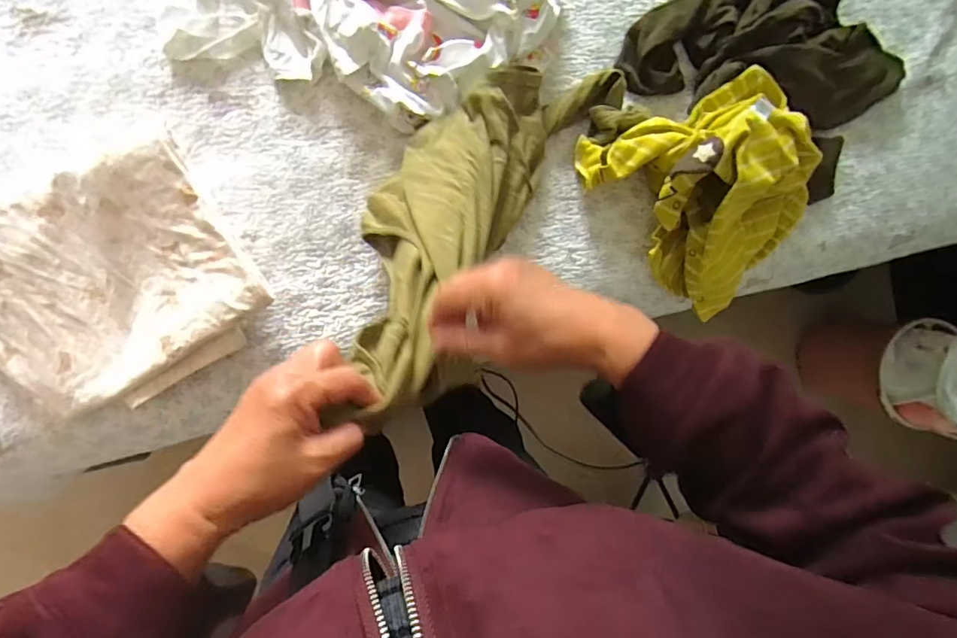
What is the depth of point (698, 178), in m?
0.56
